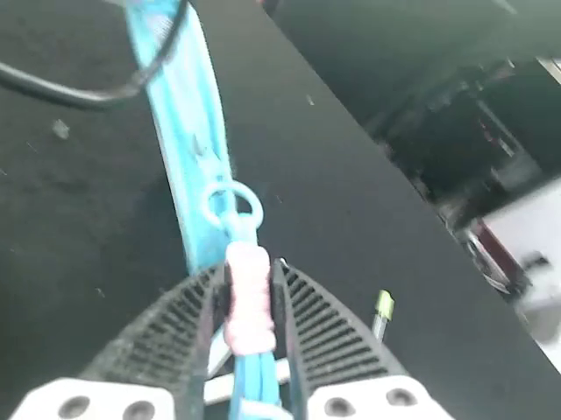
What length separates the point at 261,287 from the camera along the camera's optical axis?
13.6 cm

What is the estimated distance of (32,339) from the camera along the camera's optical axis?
270mm

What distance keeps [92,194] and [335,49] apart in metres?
0.65

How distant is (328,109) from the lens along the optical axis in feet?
1.75

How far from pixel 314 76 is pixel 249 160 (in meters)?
0.20

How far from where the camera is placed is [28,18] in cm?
40.9

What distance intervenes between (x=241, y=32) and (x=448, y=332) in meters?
0.45

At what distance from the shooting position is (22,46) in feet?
1.28

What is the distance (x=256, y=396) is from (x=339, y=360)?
4.7cm

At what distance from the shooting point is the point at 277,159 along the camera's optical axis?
44.9 cm

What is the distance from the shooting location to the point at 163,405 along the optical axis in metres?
0.07

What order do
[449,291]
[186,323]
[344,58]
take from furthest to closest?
1. [344,58]
2. [449,291]
3. [186,323]

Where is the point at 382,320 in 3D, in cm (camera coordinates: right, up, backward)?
(10.7, -11.5, -39.6)

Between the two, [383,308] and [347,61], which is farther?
[347,61]

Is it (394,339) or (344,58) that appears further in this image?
(344,58)

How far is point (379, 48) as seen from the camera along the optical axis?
0.82 metres

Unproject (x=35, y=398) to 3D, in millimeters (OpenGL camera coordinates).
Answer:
(-45, -36, -74)

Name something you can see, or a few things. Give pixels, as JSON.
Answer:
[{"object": "blue zipper ring", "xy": [231, 205]}]
